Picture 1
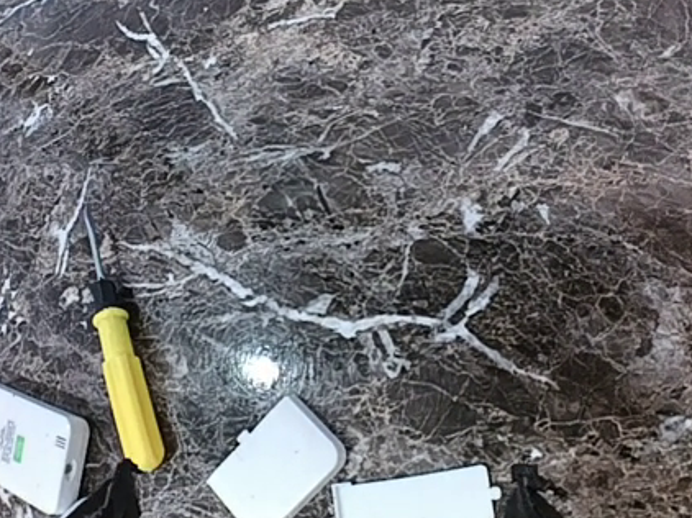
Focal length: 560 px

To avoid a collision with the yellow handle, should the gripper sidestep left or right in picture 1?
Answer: Right
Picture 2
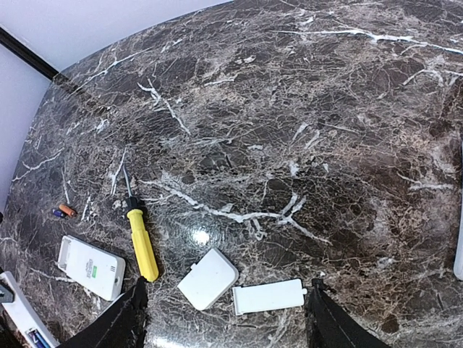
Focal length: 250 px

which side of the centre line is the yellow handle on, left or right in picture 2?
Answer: Left
